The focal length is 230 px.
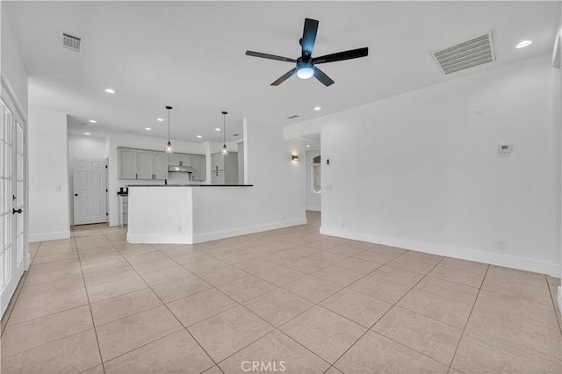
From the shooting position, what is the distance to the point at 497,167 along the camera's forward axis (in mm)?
3340

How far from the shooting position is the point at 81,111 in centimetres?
520

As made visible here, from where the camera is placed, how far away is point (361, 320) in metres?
2.00

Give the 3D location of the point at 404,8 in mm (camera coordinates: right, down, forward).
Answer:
(1174, -1700, 2219)

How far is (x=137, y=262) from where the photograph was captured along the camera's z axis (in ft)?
11.6

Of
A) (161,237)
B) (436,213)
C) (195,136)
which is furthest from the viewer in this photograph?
(195,136)

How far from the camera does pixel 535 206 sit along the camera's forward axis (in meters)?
3.09

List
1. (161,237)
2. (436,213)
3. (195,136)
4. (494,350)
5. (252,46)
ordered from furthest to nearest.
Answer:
(195,136) → (161,237) → (436,213) → (252,46) → (494,350)

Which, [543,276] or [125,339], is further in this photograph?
[543,276]

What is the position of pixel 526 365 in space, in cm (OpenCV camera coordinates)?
(158, 115, 150)

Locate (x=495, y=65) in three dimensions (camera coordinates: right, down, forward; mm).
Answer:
(3008, -1704, 3268)

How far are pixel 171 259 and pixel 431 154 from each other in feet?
15.2

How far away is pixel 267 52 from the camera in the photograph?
9.61ft

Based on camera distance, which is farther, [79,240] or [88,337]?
[79,240]

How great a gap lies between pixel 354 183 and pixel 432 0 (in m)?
3.31

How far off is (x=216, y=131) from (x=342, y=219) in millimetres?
4553

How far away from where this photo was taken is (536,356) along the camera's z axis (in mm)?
1593

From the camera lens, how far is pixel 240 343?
1.72 meters

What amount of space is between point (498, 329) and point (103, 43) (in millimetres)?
4812

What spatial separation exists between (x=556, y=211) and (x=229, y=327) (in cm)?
402

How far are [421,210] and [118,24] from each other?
16.2 ft

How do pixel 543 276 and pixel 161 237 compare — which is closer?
pixel 543 276

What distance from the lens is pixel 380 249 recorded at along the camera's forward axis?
4203 millimetres
